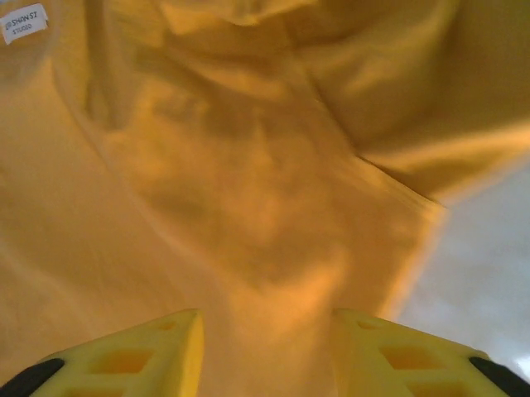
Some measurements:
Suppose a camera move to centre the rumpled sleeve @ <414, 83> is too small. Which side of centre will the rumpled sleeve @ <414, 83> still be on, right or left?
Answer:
right
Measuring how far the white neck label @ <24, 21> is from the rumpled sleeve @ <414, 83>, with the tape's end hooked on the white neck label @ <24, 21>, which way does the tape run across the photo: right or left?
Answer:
right
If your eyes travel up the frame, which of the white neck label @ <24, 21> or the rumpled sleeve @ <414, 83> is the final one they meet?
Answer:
the white neck label
